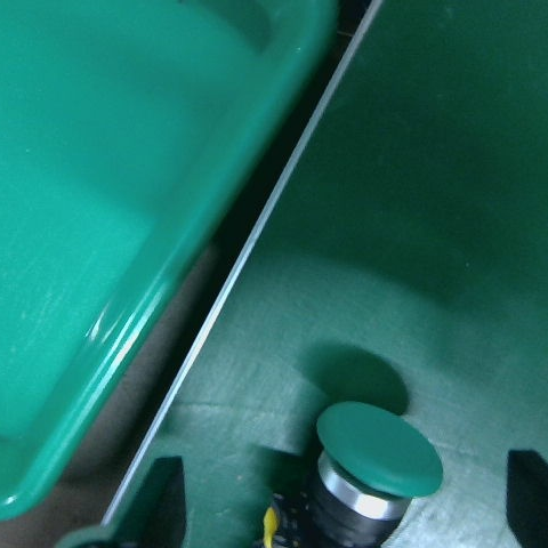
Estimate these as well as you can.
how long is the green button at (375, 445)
1.5 in
